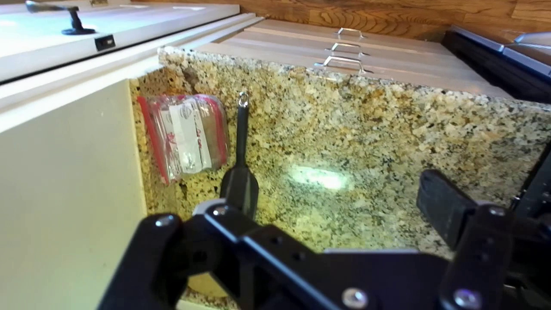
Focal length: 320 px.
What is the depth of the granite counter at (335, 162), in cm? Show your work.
Actual size ≈ 77.3 cm
Opposite edges: (136, 131), (517, 191)
Apparent size = sqrt((517 - 136)^2 + (191 - 131)^2) = 386 px
Depth = focal length * actual size / apparent size = 320 * 77.3 / 386 = 64.1 cm
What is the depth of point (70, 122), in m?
0.474
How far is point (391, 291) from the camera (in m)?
0.082
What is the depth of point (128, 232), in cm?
68.3
